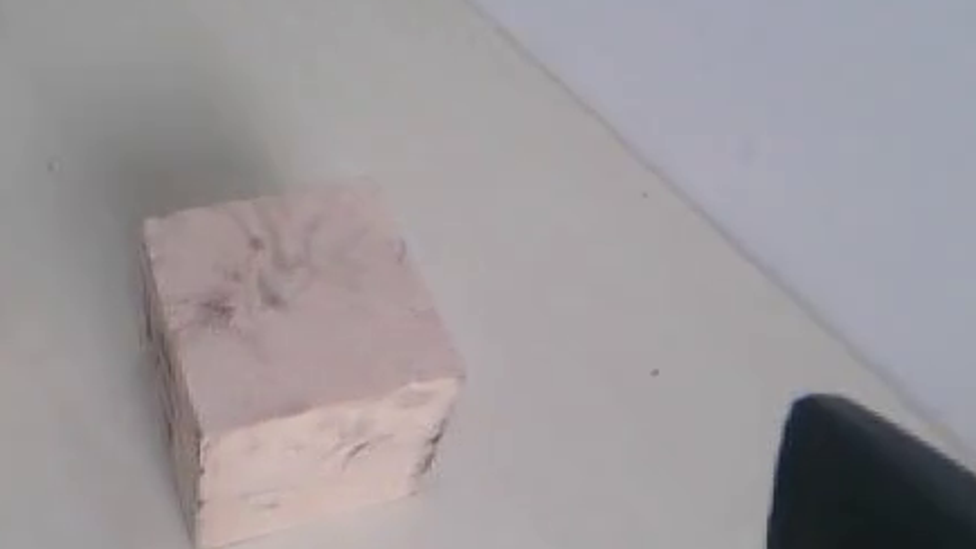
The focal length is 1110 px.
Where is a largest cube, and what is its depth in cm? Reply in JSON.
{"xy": [293, 322], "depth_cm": 31.9}
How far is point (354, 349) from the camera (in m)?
0.315
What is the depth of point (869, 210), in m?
0.407
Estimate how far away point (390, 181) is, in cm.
46.9
